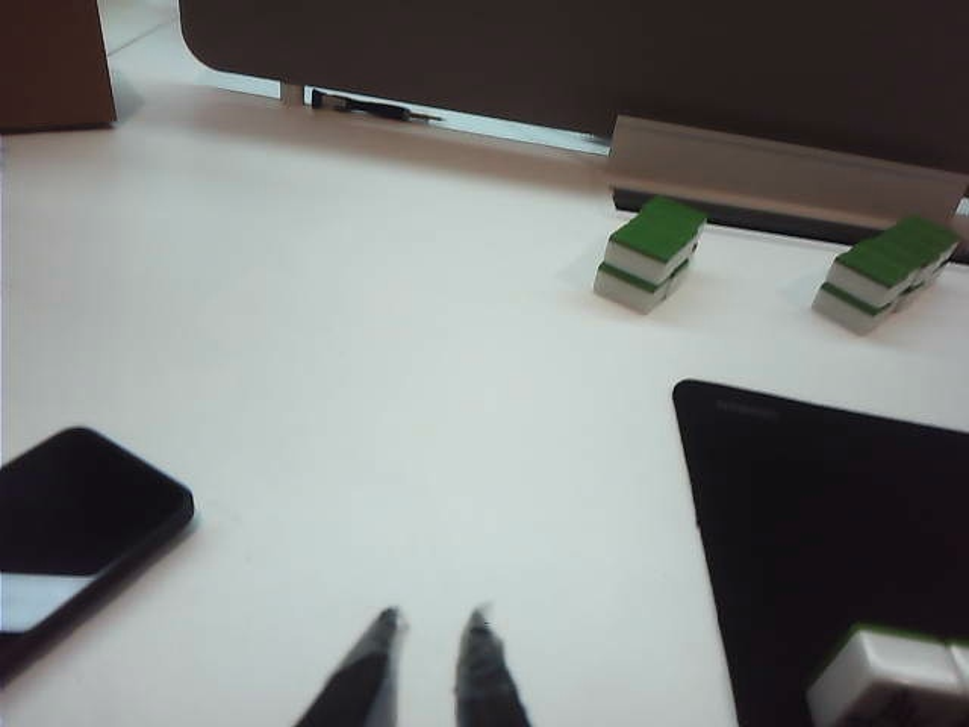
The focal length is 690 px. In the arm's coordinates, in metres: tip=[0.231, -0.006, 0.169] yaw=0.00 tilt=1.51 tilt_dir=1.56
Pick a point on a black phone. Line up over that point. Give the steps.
Black phone: at (76, 530)
Going straight down, the gripper lands: below the picture
Offset right in the picture ≈ -0.134 m
Offset up in the picture ≈ 0.125 m
Picture right, in the arm's axes = (cos(yaw), sin(yaw)) = (cos(0.00), sin(0.00)) = (1.000, 0.000)
Picture up, in the arm's axes = (-sin(yaw), cos(yaw)) = (0.000, 1.000)
Move = offset right × picture right + offset up × picture up = -0.134 × (1.000, 0.000) + 0.125 × (0.000, 1.000) = (-0.134, 0.125) m
Target = tip + move = (0.231, -0.006) + (-0.134, 0.125) = (0.097, 0.119) m
Distance to move = √((-0.134)² + 0.125²) = 0.183 m
Lined up before the move (within 0.02 m)? 0.183 ≥ 0.02, so no
